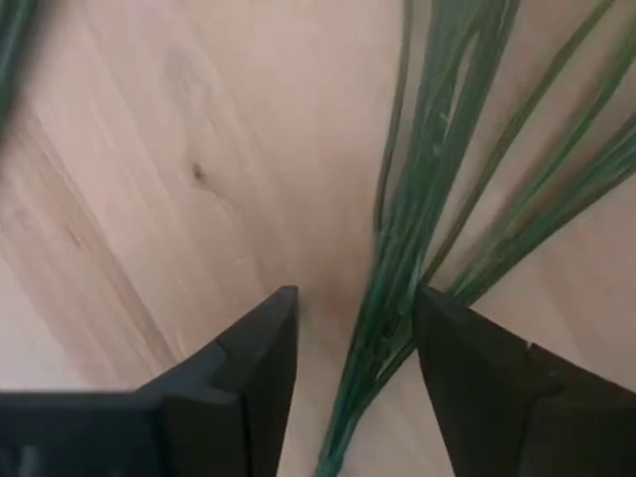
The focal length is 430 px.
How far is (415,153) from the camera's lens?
9.8 centimetres

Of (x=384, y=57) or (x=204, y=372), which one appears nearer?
(x=204, y=372)

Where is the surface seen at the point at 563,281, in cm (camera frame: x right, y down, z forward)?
(6.0, 1.0, 10.3)

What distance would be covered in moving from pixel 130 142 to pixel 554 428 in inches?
4.01

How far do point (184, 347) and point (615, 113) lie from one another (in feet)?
0.38

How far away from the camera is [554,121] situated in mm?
96

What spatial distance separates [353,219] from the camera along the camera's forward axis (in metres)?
0.10

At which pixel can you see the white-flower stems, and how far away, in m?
(425, 199), 0.099 m

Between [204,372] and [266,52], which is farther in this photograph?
[266,52]

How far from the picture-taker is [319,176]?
102 mm

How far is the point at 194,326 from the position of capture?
107mm

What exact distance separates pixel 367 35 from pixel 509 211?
0.172 feet

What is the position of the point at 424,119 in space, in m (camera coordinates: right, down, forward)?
(0.024, -0.027, 0.097)

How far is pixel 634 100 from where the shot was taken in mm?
95

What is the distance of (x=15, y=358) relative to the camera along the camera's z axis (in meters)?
0.11

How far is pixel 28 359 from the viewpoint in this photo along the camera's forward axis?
0.11 meters

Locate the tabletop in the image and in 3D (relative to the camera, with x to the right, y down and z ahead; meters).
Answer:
(159, 172), at (-0.038, -0.016, 0.104)

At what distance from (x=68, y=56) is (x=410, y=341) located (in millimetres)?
107
